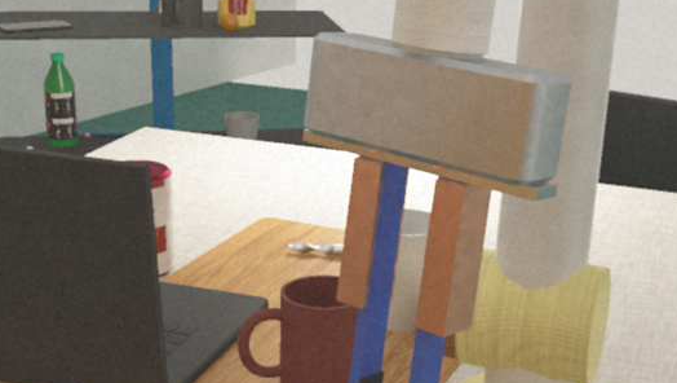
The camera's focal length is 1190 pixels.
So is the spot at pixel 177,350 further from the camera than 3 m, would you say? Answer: No
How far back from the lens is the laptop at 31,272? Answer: Maybe 0.955 m.
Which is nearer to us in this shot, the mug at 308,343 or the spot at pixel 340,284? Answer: It's the spot at pixel 340,284.
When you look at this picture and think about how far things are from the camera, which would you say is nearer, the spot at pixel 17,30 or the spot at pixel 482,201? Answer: Pretty sure it's the spot at pixel 482,201.
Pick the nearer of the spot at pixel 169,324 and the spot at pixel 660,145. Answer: The spot at pixel 169,324 is closer.
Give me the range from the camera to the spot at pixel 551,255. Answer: Roughly 0.853 m.
